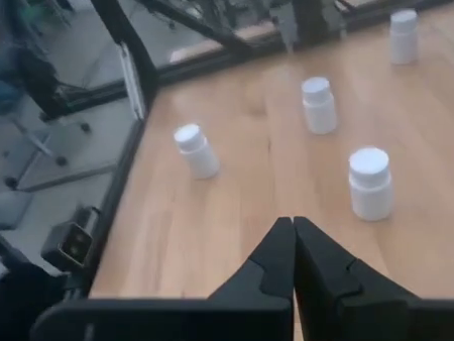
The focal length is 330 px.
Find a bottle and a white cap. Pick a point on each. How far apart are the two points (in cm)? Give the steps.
Bottle: pixel (369, 176), depth ≈ 29.9 cm
White cap: pixel (406, 16), depth ≈ 47.9 cm
Difference in the image plane ≈ 26.5 cm
Depth difference = 47.9 − 29.9 = 18.0 cm
Distance = √(difference in the image plane² + depth difference²) = √(26.5² + 18.0²) = 32.0 cm
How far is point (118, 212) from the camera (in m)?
0.466
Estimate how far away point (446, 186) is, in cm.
34.6
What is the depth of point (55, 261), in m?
0.376
